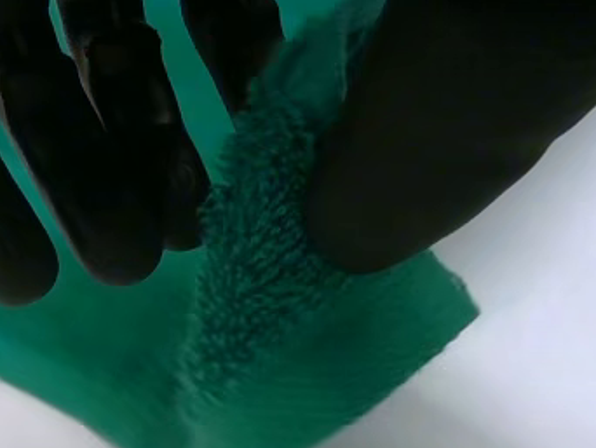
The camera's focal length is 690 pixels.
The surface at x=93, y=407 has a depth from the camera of 26 cm.
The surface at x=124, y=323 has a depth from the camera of 28 cm.
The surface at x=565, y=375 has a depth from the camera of 22 cm.
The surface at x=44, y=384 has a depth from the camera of 27 cm.
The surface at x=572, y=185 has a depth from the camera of 25 cm.
